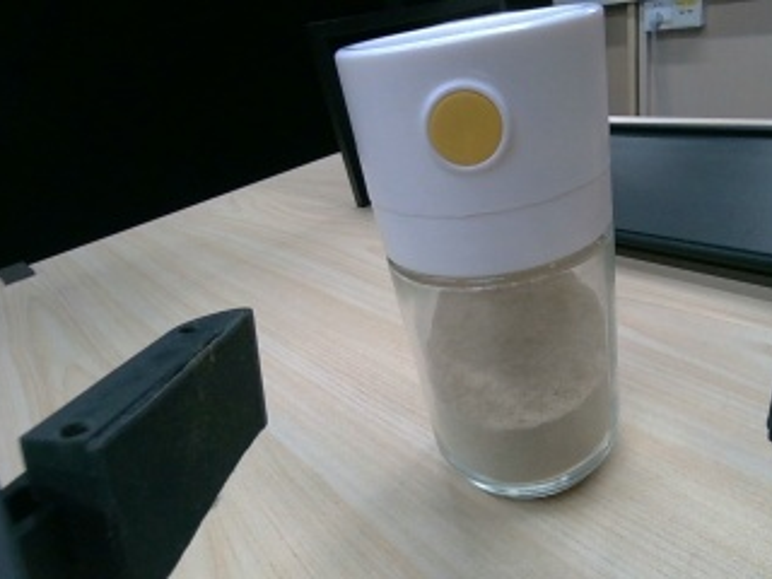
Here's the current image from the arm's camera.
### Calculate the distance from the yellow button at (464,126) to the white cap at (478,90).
Around 8mm.

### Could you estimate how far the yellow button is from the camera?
It's 108mm away.

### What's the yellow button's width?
15mm or so.

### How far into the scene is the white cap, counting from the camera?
It's roughly 104mm from the lens.

